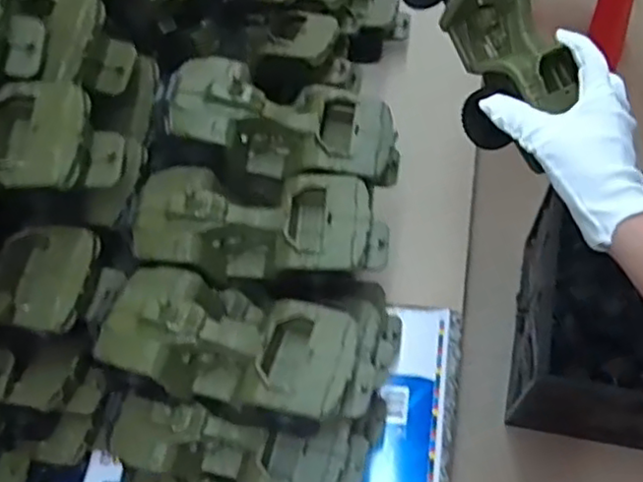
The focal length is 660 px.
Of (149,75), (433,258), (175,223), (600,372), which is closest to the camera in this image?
(175,223)

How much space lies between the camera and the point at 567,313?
1.095 meters

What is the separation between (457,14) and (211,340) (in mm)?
286

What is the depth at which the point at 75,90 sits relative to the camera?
47.8cm

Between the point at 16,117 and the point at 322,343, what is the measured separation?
264mm

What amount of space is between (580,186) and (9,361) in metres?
0.430

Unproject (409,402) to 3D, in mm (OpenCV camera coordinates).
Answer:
(86, 156, 617)

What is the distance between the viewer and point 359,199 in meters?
0.497

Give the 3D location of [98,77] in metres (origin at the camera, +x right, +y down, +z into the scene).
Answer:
(-0.166, -0.123, 0.534)

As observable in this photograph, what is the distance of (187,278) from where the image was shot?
48.7 centimetres

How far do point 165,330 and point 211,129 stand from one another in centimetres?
15.5

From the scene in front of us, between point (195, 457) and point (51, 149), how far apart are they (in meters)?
0.251

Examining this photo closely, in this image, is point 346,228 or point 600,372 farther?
point 600,372

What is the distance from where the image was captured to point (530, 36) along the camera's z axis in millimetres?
458

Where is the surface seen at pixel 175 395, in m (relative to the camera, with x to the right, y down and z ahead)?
(-0.101, 0.111, 0.477)

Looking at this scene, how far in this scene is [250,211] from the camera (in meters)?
0.499

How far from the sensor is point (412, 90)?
0.806 metres

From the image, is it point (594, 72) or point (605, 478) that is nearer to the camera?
point (594, 72)

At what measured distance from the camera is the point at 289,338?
47.6cm

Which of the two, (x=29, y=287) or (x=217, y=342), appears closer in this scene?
(x=217, y=342)

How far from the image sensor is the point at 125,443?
50.5 centimetres

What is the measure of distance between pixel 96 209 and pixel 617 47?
1259mm

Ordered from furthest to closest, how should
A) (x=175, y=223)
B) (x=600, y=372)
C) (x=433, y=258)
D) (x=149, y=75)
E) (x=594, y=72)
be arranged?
(x=600, y=372) → (x=433, y=258) → (x=149, y=75) → (x=175, y=223) → (x=594, y=72)
